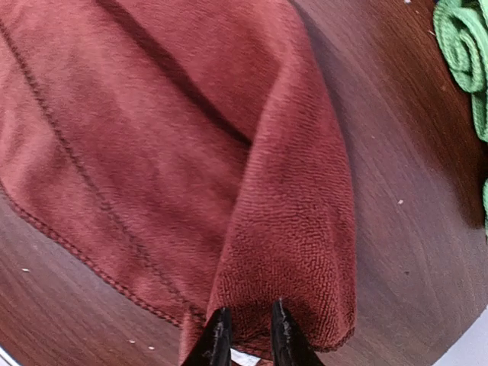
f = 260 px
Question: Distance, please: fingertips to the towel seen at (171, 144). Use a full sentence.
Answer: Right now, the towel seen at (171, 144) is 78 mm from the gripper tips.

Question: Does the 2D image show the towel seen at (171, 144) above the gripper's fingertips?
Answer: Yes.

